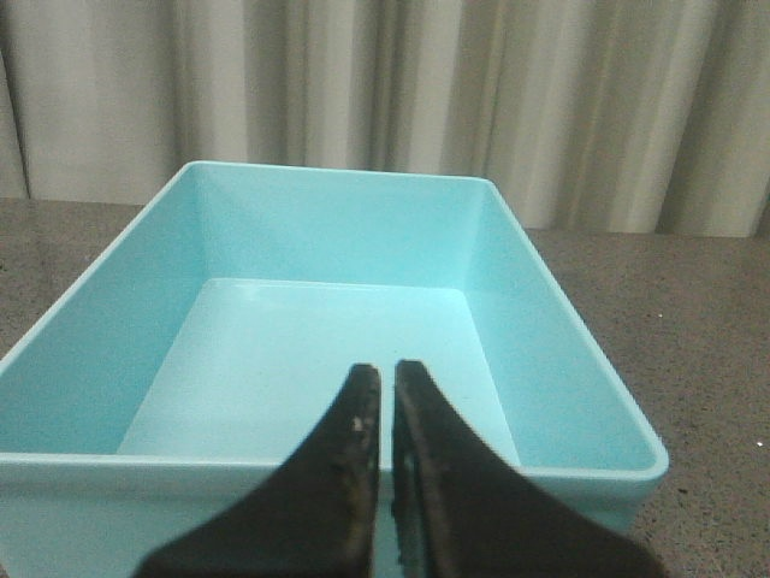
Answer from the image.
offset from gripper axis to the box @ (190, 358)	Left: 4.9in, then down: 4.9in.
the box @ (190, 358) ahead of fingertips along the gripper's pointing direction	10.0in.
